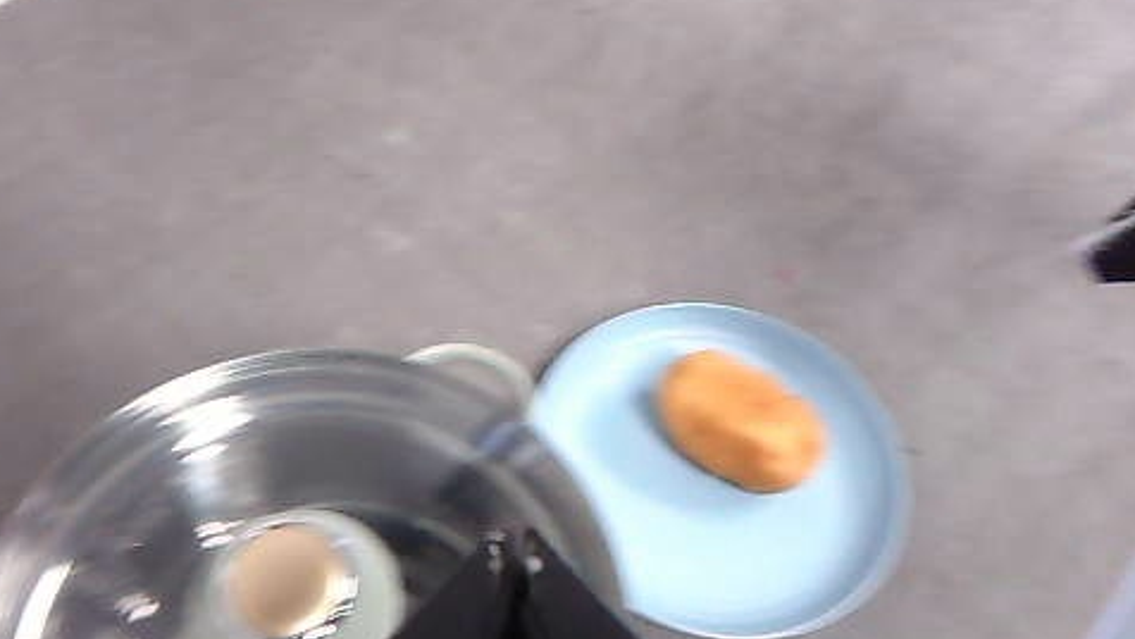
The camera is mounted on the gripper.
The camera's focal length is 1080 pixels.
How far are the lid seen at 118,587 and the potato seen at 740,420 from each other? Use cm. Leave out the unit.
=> 31.3
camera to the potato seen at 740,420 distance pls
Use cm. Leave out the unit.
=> 56.7
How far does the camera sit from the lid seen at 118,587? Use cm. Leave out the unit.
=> 43.0
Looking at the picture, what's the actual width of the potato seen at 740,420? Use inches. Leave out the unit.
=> 2.4
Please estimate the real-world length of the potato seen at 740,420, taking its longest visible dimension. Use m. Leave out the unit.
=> 0.097
